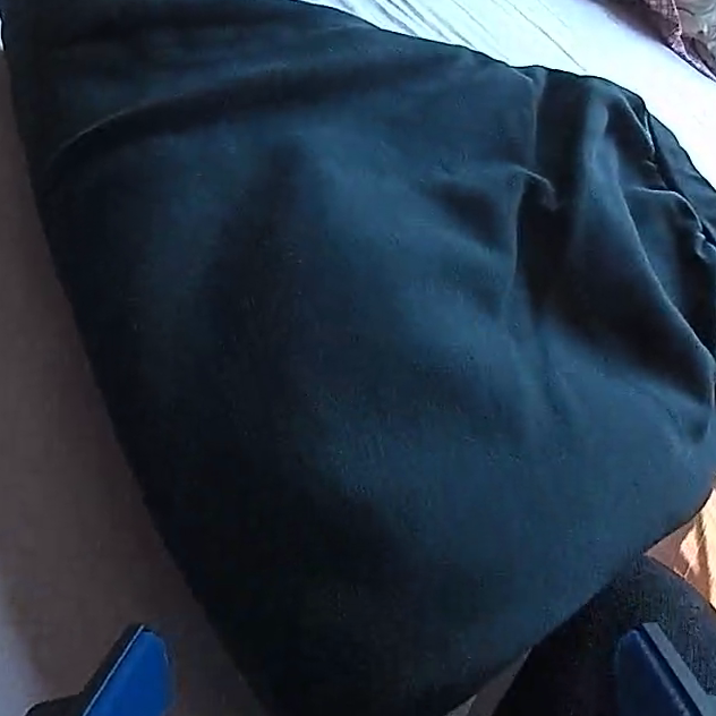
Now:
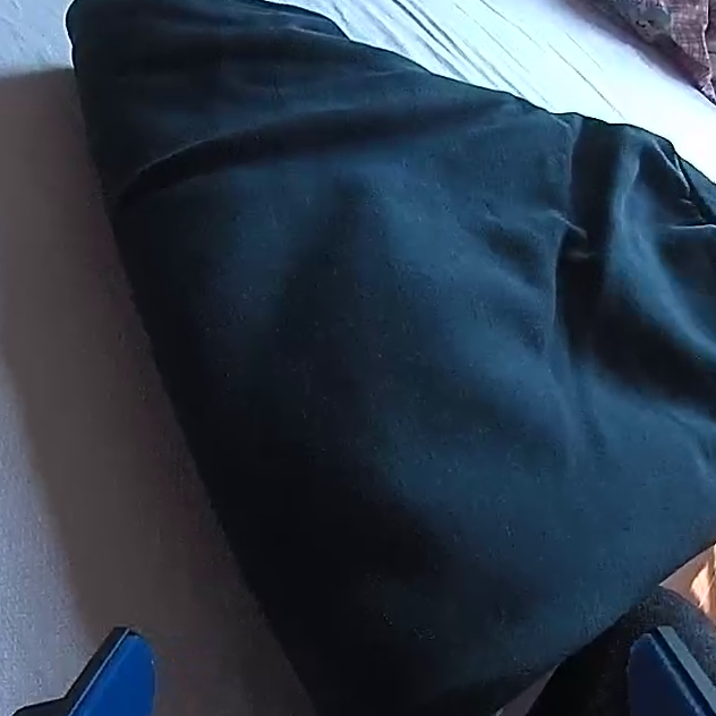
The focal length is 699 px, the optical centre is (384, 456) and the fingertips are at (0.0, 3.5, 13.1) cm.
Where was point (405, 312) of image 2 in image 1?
[347, 281]
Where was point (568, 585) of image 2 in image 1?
[532, 573]
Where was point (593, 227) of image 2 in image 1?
[560, 177]
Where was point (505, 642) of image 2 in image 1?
[466, 638]
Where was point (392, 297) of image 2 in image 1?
[332, 266]
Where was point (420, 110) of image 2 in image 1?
[365, 67]
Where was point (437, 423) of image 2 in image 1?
[383, 400]
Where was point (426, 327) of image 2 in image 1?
[370, 297]
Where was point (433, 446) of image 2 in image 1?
[379, 427]
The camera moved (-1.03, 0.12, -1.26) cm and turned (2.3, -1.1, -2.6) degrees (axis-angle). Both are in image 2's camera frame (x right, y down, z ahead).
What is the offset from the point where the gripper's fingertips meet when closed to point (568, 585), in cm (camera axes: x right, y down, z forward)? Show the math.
Match in image 1: (532, 573)
Lens distortion: too large to triangulate
Depth ~ 16.1 cm
Right of the camera ~ 4.4 cm
Down from the camera ~ 3.1 cm
Offset = (right, down, depth) - fingertips = (4.4, 3.1, 16.1) - (0.0, 3.5, 13.1) = (4.4, -0.4, 3.0) cm
If I closed now, would that point be between the fingertips? no
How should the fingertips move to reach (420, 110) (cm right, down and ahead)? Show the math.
Match in image 1: (365, 67)
Lens distortion: too large to triangulate
Depth ~ 21.1 cm
Right of the camera ~ 1.2 cm
Down from the camera ~ -11.5 cm
Offset = (right, down, depth) - fingertips = (1.2, -11.5, 21.1) - (0.0, 3.5, 13.1) = (1.2, -15.0, 8.0) cm
If I closed now, would that point be between the fingertips? no
